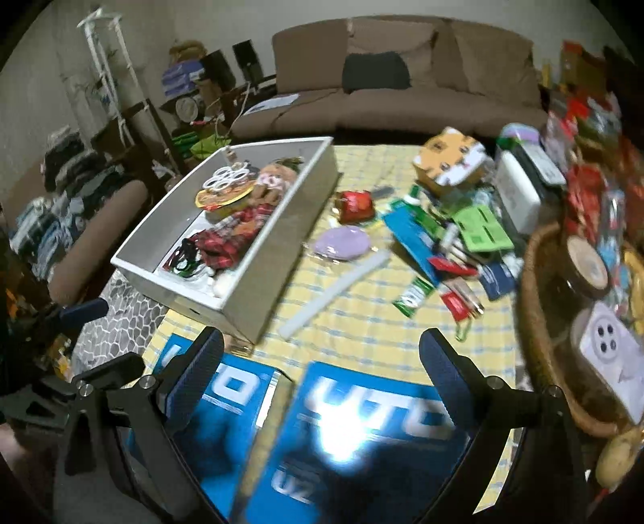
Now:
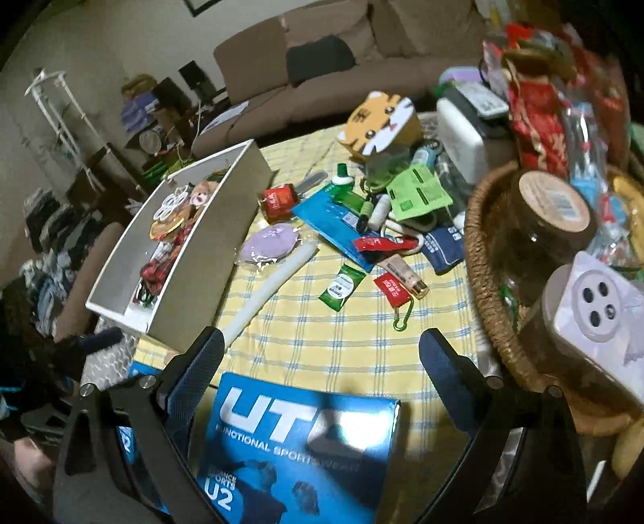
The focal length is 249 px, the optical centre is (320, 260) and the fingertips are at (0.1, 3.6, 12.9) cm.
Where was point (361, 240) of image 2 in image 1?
[436, 260]
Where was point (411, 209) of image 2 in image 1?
[480, 244]
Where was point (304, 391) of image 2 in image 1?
[405, 383]
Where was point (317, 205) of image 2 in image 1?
[401, 220]
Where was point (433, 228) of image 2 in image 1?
[490, 262]
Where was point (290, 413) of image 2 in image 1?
[388, 402]
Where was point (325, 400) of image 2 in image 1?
[422, 391]
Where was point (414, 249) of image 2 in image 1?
[474, 276]
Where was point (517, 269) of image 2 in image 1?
[551, 306]
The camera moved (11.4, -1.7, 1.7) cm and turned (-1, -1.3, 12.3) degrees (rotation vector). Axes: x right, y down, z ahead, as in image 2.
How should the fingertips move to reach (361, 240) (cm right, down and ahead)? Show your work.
In image 1: (436, 260)
Lens distortion: too large to triangulate
Depth ≈ 29.5 cm
Right of the camera = (x - centre x) * depth / focal length = (361 - 320) * 29.5 / 249 = 4.9 cm
Down from the camera = (y - centre y) * depth / focal length = (240 - 260) * 29.5 / 249 = -2.4 cm
From the fingertips = (right, down, depth) - fingertips = (4.9, -2.4, 29.5) - (0.1, 3.6, 12.9) = (4.8, -6.0, 16.6) cm
Between the fingers? no
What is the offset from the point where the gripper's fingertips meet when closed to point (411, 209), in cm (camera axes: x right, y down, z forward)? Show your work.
In image 1: (480, 244)
Lens distortion: too large to triangulate
Depth ≈ 27.1 cm
Right of the camera ≈ 10.5 cm
Down from the camera ≈ -5.8 cm
From the fingertips = (right, down, depth) - fingertips = (10.5, -5.8, 27.1) - (0.1, 3.6, 12.9) = (10.4, -9.4, 14.2) cm
Between the fingers? no
